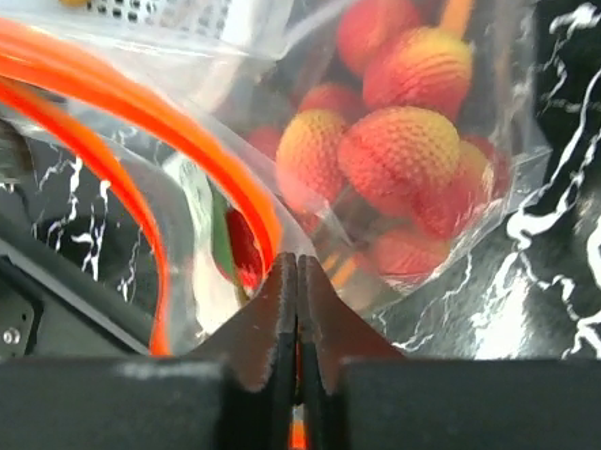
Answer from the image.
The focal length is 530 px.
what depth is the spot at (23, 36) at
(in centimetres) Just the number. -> 10.2
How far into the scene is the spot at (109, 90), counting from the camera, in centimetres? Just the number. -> 10.5
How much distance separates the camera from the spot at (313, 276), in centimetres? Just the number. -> 12.6
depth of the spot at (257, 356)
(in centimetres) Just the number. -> 8.1
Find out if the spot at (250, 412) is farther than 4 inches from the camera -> no
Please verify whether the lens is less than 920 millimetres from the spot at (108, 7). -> yes
